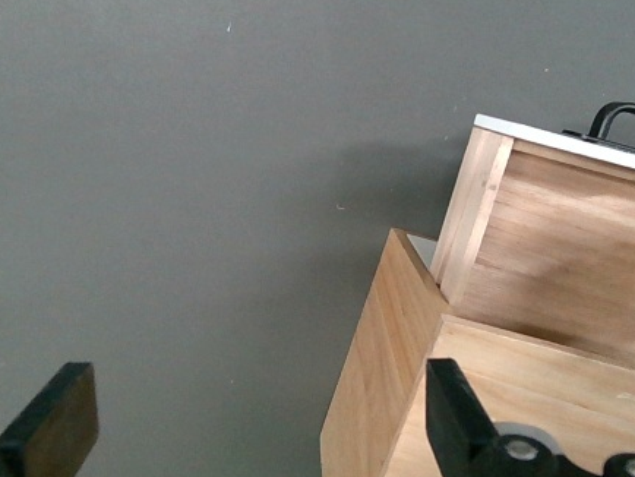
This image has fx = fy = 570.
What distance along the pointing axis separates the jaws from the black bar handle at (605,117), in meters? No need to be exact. Something like 0.24 m.
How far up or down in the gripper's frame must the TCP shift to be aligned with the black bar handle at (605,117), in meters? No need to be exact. The gripper should go 0.09 m up.
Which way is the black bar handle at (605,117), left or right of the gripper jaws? My answer: right.
